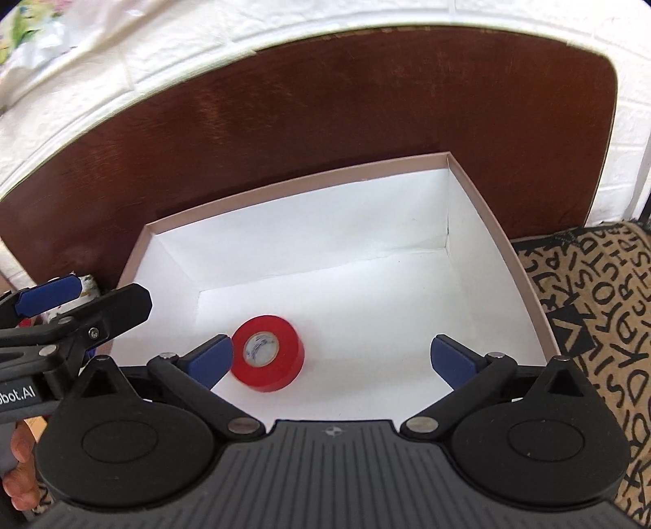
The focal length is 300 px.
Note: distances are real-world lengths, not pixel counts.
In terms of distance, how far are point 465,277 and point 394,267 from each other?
7.9 centimetres

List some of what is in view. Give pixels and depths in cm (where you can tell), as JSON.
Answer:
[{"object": "dark brown table", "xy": [284, 121], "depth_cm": 22.0}, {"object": "letter-patterned fabric", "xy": [598, 309]}, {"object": "open cardboard box", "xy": [297, 184], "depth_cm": 25.3}]

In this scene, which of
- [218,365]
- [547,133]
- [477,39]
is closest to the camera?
[218,365]

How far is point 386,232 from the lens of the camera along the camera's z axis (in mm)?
297

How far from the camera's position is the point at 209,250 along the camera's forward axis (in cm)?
29.7

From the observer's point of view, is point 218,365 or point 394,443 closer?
point 394,443

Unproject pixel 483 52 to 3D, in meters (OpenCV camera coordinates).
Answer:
(0.120, -0.169, 0.177)

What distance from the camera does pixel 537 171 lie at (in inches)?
10.11

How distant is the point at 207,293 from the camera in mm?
343

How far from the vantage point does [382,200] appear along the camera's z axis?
26.8 cm

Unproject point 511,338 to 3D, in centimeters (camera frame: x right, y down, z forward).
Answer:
(11.4, 4.8, 16.7)

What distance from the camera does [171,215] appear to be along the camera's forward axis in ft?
0.856

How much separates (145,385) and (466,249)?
0.245m

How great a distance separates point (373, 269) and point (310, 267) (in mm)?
68

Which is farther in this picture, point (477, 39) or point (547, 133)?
point (547, 133)

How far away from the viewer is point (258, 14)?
6.96 inches

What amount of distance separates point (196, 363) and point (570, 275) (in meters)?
0.349

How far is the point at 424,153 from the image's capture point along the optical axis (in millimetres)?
245
